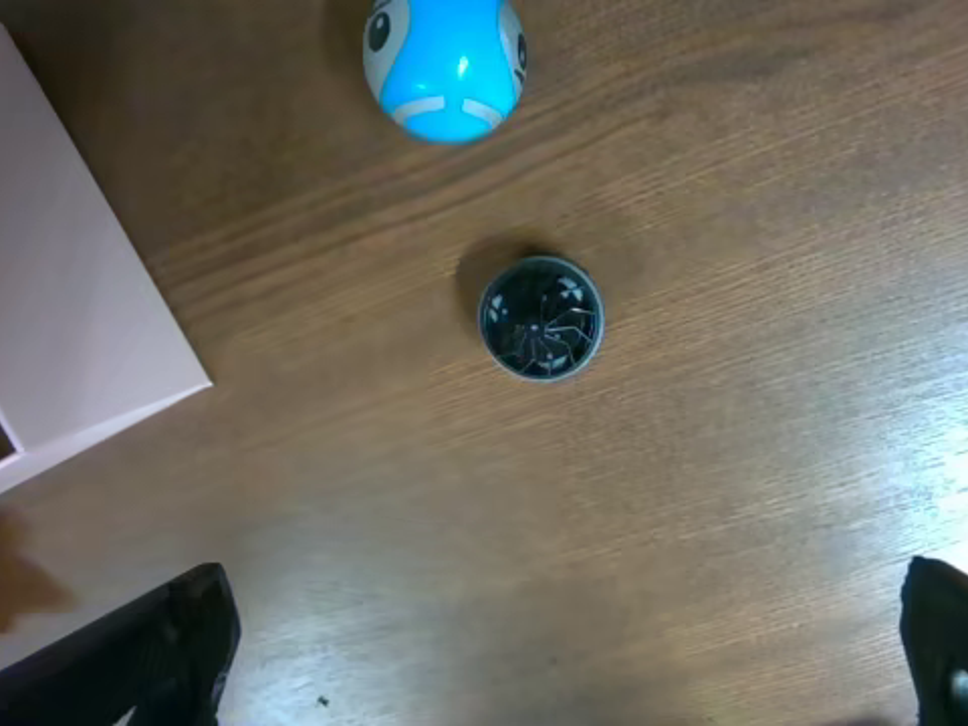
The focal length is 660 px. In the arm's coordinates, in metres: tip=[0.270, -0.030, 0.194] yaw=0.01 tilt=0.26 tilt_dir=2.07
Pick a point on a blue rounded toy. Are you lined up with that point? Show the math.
Blue rounded toy: at (442, 43)
Spot straight below the gripper: (610, 349)
Offset right in the image ≈ -0.056 m
Offset up in the image ≈ 0.114 m
Image right, in the arm's axes = (cos(yaw), sin(yaw)) = (cos(0.01), sin(0.01)) = (1.000, 0.010)
Image up, in the arm's axes = (-sin(yaw), cos(yaw)) = (-0.010, 1.000)
Move = offset right × image right + offset up × image up = -0.056 × (1.000, 0.010) + 0.114 × (-0.010, 1.000) = (-0.057, 0.113) m
New position = tip + move = (0.270, -0.030) + (-0.057, 0.113) = (0.213, 0.083) m
Distance to move = √((-0.057)² + 0.113²) = 0.127 m
Lined up (within 0.02 m)? 0.127 ≥ 0.02, so no
